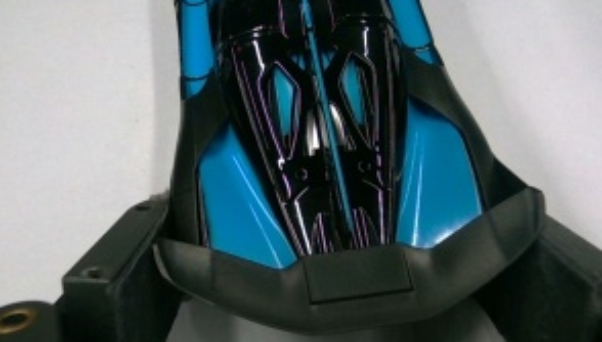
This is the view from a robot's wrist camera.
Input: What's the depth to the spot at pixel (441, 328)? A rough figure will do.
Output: 10 cm
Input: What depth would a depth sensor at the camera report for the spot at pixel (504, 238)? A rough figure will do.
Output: 7 cm
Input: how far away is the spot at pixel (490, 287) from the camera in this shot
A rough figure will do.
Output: 9 cm
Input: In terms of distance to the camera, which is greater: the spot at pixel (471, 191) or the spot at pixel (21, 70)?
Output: the spot at pixel (21, 70)
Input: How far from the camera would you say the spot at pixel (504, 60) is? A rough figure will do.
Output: 14 cm
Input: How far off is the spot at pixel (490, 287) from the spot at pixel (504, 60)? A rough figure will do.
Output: 8 cm
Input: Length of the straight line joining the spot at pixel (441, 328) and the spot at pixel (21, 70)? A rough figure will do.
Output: 14 cm
